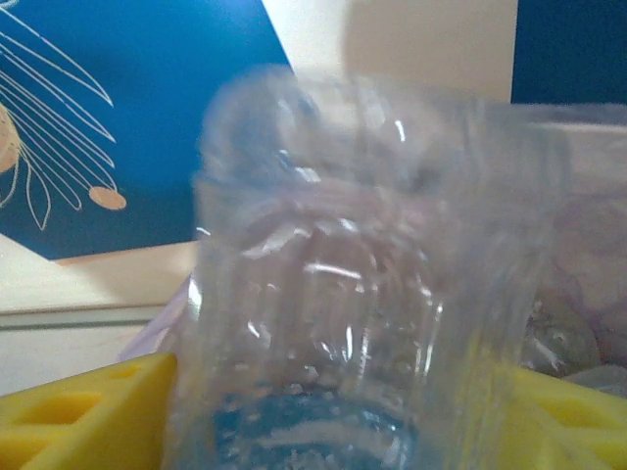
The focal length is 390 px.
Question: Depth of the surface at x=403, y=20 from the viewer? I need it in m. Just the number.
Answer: 0.201

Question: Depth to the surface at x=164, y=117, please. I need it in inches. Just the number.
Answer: 10.8

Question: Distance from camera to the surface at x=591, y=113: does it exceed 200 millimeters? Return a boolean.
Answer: False

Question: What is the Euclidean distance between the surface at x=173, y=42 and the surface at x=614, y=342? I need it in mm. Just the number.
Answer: 306

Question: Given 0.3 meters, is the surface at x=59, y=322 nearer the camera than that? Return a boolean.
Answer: False

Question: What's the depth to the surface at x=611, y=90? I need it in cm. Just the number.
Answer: 22.3

